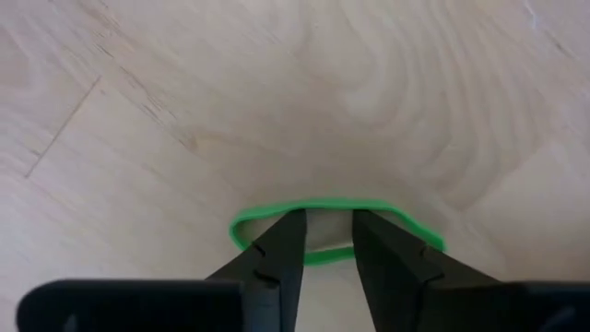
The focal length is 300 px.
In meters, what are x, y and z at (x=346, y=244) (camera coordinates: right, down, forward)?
(0.018, 0.027, 0.107)

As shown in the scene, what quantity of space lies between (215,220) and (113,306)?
0.228 feet

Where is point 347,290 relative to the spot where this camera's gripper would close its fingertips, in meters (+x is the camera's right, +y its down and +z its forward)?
(0.009, 0.027, 0.003)

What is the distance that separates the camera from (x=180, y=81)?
94 mm

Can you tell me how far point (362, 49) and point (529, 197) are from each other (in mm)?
78

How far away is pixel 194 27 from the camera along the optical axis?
9.0cm

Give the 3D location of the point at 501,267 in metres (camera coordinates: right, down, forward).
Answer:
(0.076, 0.037, 0.110)

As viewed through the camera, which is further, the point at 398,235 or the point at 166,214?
the point at 166,214

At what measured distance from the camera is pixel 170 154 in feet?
0.325

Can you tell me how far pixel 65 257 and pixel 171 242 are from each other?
4.0 cm

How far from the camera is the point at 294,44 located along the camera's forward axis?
0.299ft

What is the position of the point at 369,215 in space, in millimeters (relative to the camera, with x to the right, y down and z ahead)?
(24, 15, 98)

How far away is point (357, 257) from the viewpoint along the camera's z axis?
97 mm

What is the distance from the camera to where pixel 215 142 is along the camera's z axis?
0.322 ft

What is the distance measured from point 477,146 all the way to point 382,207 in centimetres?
3.8

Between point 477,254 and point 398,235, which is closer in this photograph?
point 398,235

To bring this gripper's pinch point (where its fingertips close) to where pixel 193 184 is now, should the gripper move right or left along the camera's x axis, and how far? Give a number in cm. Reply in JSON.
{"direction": "left", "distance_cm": 4.6}

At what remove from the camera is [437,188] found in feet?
0.336

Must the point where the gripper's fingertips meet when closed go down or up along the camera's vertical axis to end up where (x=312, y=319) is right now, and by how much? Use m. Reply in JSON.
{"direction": "down", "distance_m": 0.040}

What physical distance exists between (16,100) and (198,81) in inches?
2.32

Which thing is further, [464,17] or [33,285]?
[33,285]

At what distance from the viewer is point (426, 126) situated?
0.097 meters

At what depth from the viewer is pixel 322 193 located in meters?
0.103

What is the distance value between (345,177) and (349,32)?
46mm

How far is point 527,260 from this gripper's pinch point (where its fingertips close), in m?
0.077
